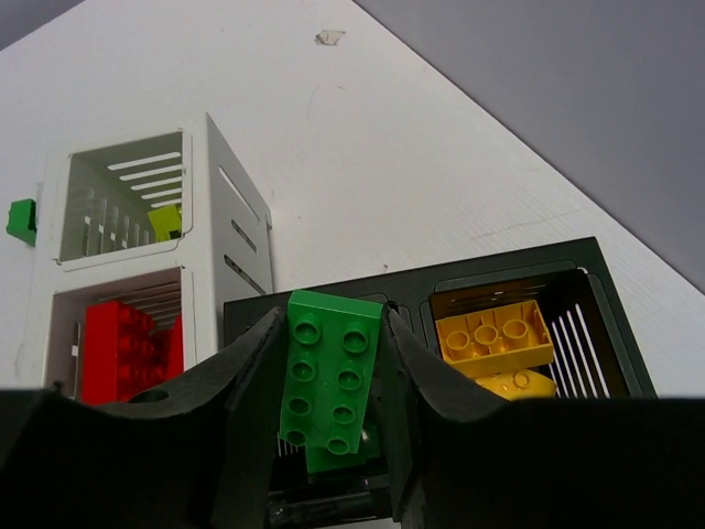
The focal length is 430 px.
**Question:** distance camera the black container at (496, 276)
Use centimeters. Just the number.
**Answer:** 20.7

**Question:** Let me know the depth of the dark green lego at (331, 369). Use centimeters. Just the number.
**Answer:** 14.6

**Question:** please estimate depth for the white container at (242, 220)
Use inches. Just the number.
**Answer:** 11.6

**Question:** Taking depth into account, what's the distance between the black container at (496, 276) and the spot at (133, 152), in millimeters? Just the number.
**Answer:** 231

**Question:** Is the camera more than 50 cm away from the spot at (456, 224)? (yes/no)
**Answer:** no

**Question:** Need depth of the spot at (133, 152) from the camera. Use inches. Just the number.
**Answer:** 10.7

